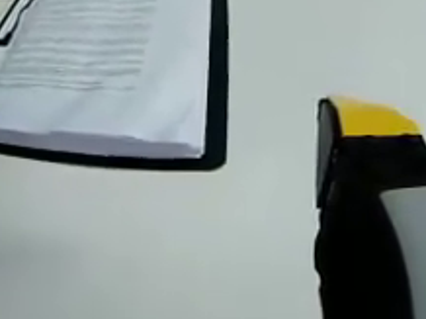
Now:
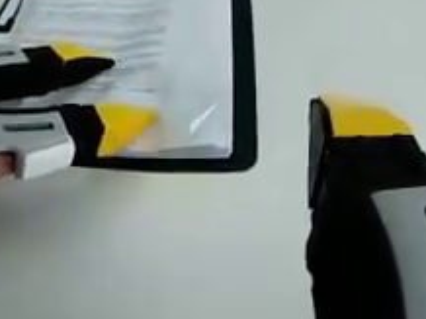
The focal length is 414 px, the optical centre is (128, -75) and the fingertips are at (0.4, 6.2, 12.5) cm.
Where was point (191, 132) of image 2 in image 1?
[168, 134]
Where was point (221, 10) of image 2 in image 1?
[200, 26]
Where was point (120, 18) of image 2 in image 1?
[109, 30]
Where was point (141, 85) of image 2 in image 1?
[125, 91]
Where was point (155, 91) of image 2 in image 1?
[137, 94]
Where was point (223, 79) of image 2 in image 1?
[199, 86]
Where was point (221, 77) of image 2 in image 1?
[197, 84]
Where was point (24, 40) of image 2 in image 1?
[20, 51]
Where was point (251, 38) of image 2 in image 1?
[226, 50]
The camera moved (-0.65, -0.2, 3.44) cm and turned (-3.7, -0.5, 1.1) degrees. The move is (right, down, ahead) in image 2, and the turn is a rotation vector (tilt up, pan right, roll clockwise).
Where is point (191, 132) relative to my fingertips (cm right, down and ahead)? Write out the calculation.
In image 1: (168, 134)
Lens distortion: significant, but it mostly cancels in the depth
Corrected for the turn = (168, 134) rotated by (3.7, 0.5, -1.1) degrees = (174, 101)
Disparity in y = 101 - 132 = -31 px
Pixels from centre = 101 - (-75) = 176 px
Depth = (focal length × move down - pixels from centre × move ahead) / disparity = (414 × (-0.2) - 176 × 3.44) / (-31) = (-82.8 - 605.44) / (-31) = -688.24 / (-31) = 22.2 cm
Right of the camera ≈ 3.8 cm
Down from the camera ≈ 12.3 cm
From the fingertips = (right, down, depth) - fingertips = (3.8, 12.3, 22.2) - (0.4, 6.2, 12.5) = (3.4, 6.1, 9.7) cm
If I closed now, would that point be between the fingertips? no
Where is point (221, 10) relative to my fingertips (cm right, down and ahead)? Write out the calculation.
In image 1: (200, 26)
Lens distortion: small
Corrected for the turn = (200, 26) rotated by (3.7, 0.5, -1.1) degrees = (204, -3)
Disparity in x = 204 - 221 = -17 px
Pixels from centre = 204 - 128 = 76 px
Depth = (focal length × move right - pixels from centre × move ahead) / disparity = (414 × (-0.65) - 76 × 3.44) / (-17) = (-269.1 - 261.44) / (-17) = -530.54 / (-17) = 31.2 cm
Right of the camera ≈ 7.3 cm
Down from the camera ≈ 6.6 cm
From the fingertips = (right, down, depth) - fingertips = (7.3, 6.6, 31.2) - (0.4, 6.2, 12.5) = (6.9, 0.4, 18.7) cm
If I closed now, would that point be between the fingertips? no
